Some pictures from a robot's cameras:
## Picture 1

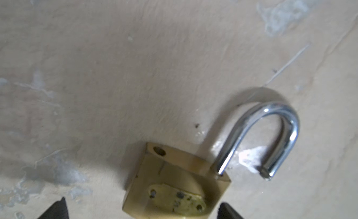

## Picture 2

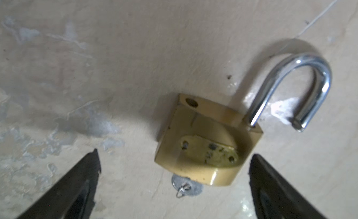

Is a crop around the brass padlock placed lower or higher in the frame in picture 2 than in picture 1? higher
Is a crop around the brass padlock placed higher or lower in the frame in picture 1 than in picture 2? lower
